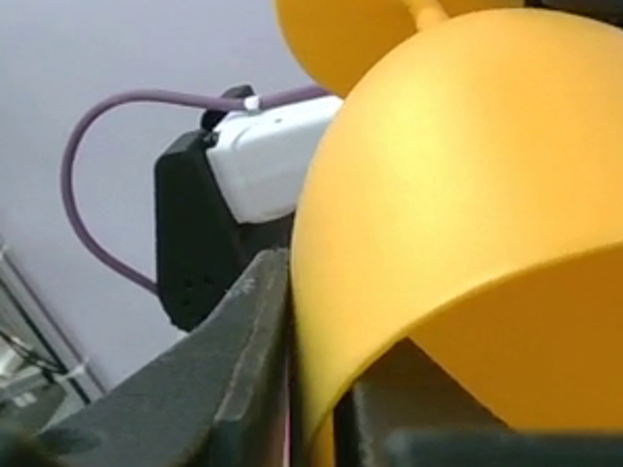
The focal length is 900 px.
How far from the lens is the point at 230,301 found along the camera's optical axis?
119 mm

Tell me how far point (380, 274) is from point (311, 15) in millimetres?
149

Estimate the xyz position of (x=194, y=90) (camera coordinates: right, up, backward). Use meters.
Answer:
(-0.113, 0.140, -0.869)

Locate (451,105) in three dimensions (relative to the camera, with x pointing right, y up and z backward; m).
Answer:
(0.019, 0.017, -0.118)

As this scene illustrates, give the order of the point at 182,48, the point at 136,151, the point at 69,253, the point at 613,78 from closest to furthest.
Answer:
1. the point at 613,78
2. the point at 182,48
3. the point at 136,151
4. the point at 69,253

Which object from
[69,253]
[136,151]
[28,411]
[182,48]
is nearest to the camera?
[182,48]

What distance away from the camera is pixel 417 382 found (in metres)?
0.090

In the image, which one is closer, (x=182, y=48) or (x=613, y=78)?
(x=613, y=78)

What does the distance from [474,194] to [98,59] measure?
82.1 centimetres

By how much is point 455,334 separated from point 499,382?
0.010 m

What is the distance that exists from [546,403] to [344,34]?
0.411 ft

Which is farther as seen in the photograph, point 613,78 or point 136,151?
point 136,151

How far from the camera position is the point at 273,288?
122 mm

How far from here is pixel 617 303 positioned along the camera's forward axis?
142mm

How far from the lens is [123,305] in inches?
39.38

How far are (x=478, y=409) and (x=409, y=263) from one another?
0.059 ft

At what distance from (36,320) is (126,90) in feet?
0.963

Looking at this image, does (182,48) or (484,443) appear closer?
(484,443)

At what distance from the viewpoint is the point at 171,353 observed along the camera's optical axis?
10.1 cm

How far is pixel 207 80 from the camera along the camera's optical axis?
862mm

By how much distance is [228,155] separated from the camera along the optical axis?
0.474 m

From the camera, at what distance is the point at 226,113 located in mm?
521

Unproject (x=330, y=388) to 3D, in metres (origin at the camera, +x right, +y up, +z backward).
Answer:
(0.002, -0.016, -0.094)
